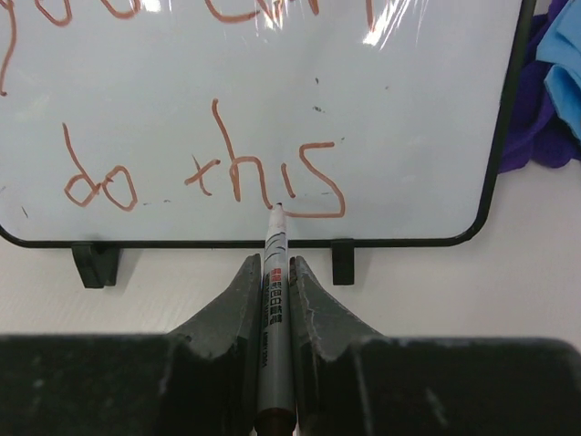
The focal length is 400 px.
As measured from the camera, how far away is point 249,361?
0.248 feet

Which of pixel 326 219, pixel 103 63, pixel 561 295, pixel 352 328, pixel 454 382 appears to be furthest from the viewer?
pixel 561 295

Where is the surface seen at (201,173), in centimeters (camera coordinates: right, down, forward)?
(-4.9, -2.4, 21.6)

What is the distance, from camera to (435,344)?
0.112ft

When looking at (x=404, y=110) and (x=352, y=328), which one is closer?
(x=352, y=328)

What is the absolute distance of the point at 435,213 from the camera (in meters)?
0.220

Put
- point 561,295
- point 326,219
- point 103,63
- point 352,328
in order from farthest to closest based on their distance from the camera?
point 561,295 > point 326,219 > point 103,63 > point 352,328

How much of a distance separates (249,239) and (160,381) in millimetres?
203

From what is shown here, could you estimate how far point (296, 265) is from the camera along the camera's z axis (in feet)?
0.427

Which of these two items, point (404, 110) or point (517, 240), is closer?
point (404, 110)

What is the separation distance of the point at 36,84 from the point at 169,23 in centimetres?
7.9

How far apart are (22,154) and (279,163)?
14.6 cm

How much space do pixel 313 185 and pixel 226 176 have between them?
0.048 metres

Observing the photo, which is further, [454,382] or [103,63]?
[103,63]

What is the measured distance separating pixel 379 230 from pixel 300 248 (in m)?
0.048

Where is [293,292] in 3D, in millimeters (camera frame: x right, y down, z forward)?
(1, 21, 111)

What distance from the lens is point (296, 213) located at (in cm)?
22.4

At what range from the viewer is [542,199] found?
0.274 meters

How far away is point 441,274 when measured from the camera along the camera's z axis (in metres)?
0.255

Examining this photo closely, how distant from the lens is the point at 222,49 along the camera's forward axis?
0.183 m

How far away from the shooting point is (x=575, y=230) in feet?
0.868

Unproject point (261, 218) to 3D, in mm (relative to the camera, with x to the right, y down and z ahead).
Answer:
(-17, 0, 228)

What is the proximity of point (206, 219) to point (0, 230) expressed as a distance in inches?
5.34
